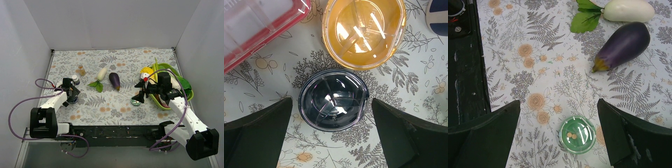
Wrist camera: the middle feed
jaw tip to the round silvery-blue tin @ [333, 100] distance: 0.2 inches
